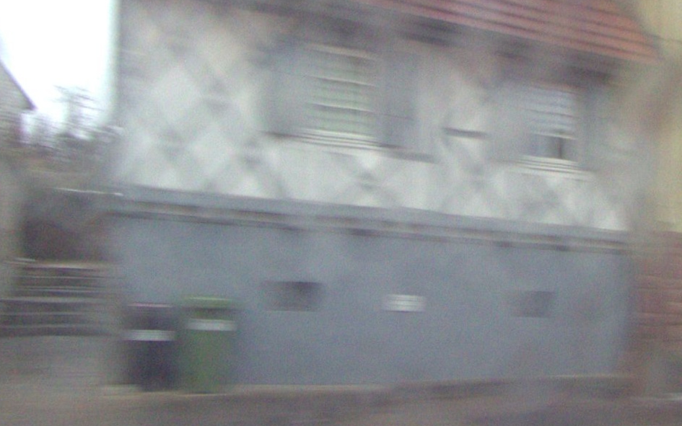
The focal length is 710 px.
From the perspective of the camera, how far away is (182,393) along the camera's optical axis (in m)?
7.87

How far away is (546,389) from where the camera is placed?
9344 millimetres

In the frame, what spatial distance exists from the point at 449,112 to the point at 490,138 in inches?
26.0

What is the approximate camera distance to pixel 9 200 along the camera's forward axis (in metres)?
15.8

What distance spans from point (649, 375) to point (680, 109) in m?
3.99

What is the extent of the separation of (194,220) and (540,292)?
486cm

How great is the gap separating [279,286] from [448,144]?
2.87 meters

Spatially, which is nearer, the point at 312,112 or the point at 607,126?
the point at 312,112

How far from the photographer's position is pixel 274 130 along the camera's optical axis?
29.1ft

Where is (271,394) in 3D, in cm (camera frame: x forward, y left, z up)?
(803, 77, -198)

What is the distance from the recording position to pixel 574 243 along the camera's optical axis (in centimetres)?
1008

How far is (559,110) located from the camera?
10.1m

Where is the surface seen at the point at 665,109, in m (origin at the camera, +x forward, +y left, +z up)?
(10.29, -4.85, 1.50)

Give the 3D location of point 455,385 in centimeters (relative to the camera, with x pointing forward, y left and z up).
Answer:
(874, -145, -210)

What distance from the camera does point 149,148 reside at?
8542 millimetres

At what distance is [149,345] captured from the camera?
8.04m

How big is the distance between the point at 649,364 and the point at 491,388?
2430 mm

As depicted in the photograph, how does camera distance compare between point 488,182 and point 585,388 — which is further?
point 488,182

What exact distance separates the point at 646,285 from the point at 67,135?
19703mm

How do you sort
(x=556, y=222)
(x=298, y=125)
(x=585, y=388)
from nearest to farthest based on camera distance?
(x=585, y=388) < (x=298, y=125) < (x=556, y=222)

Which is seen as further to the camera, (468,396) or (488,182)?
(488,182)

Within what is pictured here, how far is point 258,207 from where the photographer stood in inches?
349

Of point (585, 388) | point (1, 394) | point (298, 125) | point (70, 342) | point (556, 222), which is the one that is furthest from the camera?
point (70, 342)
